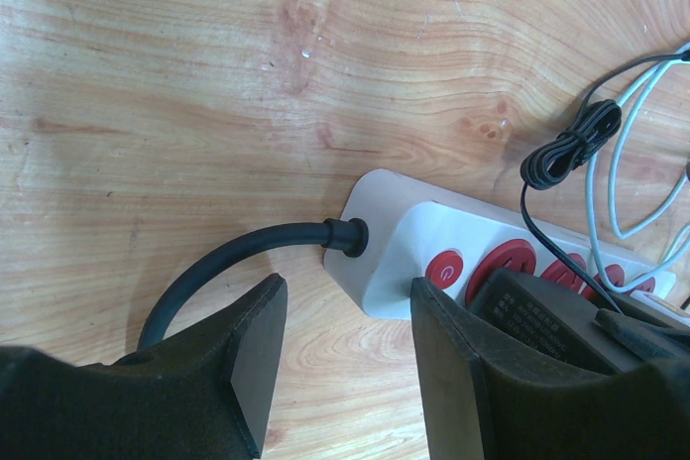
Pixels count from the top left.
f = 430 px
How far forward of the tool tip is the white power strip, along the tool axis (centimeters)? Answer in a sentence. Answer: Ignoring sideways offset, the white power strip is ahead of the fingertips along the tool axis by 0.9cm.
The white power strip sideways from the fingers: how far (centimeters)? Answer in a sentence. Answer: Taken left-right from the claw, the white power strip is located 3.2cm to the right.
The red switch at [443, 271] — left of the gripper or not? Write 1 for yes and 0 for no. Answer: 0
What depth does the camera see the red switch at [443, 271] at (centimeters)? Answer in a sentence. Answer: The estimated depth of the red switch at [443, 271] from the camera is 15.2cm.
